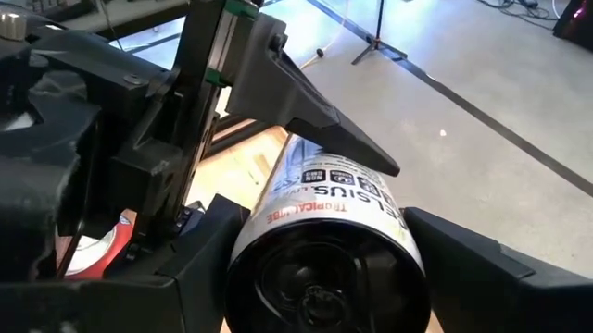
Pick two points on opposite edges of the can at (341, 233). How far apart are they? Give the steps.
Real span ≈ 4.7 cm
Opposite edges: (239, 233), (410, 233)
Span in pixels = 410 - 239 = 171 px
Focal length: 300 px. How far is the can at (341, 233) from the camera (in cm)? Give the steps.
Depth = focal length × real span / span in pixels = 300 × 4.7 / 171 = 8.2 cm
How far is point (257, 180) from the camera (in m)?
0.586
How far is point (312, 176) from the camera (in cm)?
9.7
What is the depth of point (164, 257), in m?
0.066
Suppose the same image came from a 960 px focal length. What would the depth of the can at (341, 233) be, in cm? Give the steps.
Depth = focal length × real span / span in pixels = 960 × 4.7 / 171 = 26.4 cm
